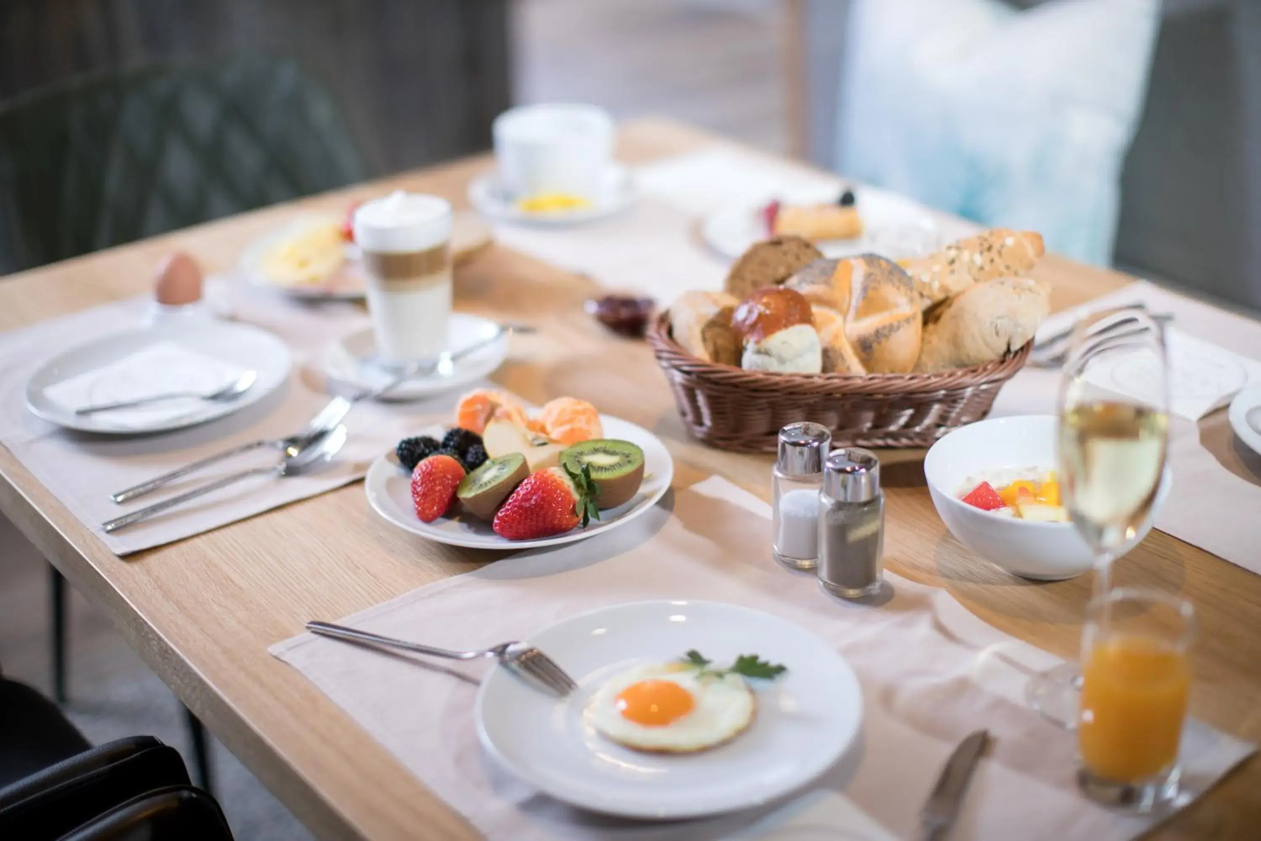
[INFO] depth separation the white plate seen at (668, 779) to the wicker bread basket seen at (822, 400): 0.3 metres
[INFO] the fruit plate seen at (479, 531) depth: 1.3 metres
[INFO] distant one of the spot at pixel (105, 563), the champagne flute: the spot at pixel (105, 563)
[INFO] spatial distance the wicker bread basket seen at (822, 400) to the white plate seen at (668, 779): 0.4 metres
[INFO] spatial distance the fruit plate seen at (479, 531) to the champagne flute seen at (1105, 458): 0.4 metres
